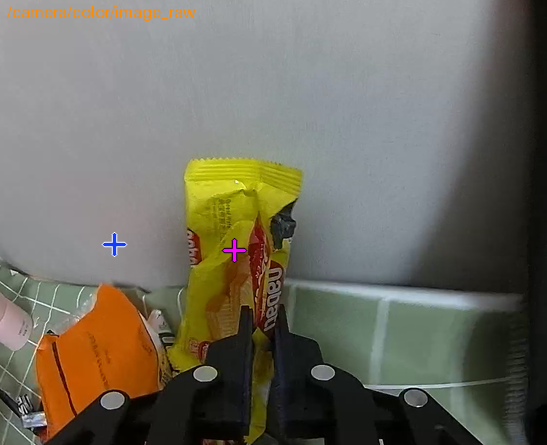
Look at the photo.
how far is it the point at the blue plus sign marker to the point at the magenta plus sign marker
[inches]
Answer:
5.4
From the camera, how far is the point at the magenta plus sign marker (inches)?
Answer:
4.6
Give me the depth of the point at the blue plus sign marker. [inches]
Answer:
8.0
